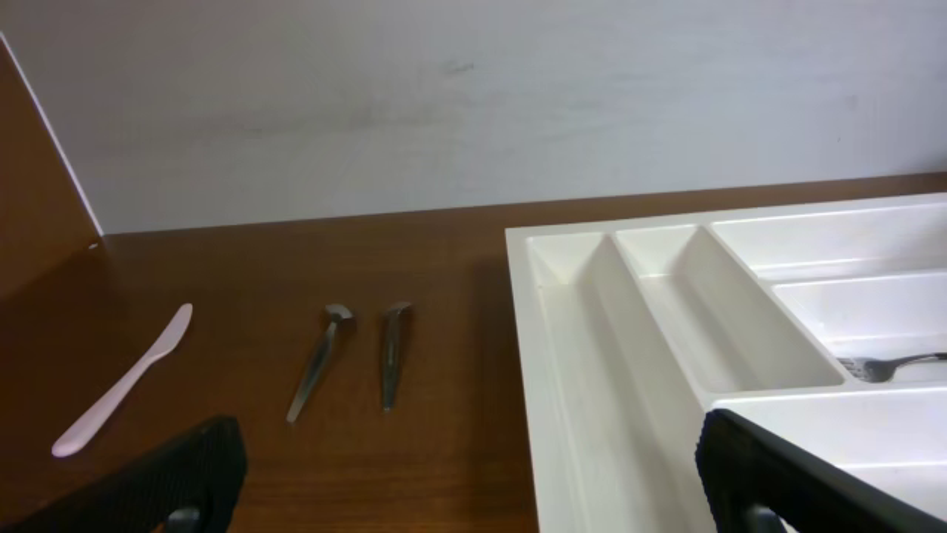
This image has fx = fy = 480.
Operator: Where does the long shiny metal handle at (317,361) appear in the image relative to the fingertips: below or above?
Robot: above
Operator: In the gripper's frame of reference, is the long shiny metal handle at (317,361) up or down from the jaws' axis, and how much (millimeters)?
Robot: down 163 mm
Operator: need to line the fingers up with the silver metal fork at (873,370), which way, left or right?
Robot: right
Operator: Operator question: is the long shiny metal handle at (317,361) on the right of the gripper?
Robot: no
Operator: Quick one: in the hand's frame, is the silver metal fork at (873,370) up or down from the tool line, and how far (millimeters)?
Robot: down 132 mm
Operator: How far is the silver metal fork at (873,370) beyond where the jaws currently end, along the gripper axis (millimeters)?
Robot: approx. 189 mm
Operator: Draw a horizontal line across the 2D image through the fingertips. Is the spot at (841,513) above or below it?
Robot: below
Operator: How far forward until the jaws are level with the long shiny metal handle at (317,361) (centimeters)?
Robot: approx. 23.9 cm
